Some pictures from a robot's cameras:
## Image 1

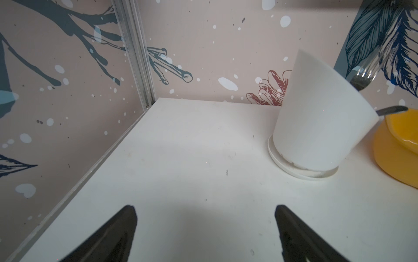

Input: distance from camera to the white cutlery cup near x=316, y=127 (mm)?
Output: 193 mm
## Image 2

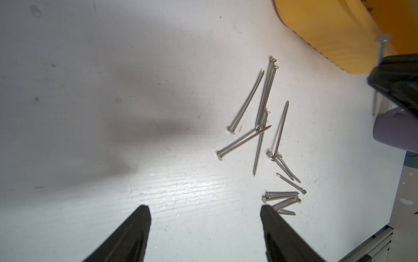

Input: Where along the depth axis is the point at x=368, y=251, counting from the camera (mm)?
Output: 423 mm
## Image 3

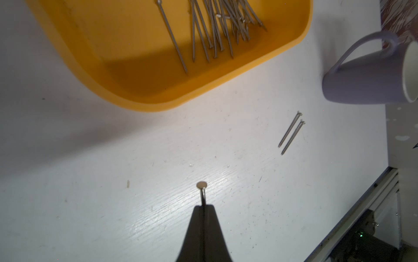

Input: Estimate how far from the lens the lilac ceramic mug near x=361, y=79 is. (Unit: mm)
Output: 234 mm
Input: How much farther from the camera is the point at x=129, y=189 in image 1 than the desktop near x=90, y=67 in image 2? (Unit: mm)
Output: 143 mm
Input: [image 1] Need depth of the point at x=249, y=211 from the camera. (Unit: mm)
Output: 213 mm
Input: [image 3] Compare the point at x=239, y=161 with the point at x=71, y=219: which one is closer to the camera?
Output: the point at x=71, y=219
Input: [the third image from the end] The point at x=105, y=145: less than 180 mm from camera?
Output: no
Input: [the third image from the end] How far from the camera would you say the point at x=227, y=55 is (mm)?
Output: 398 mm
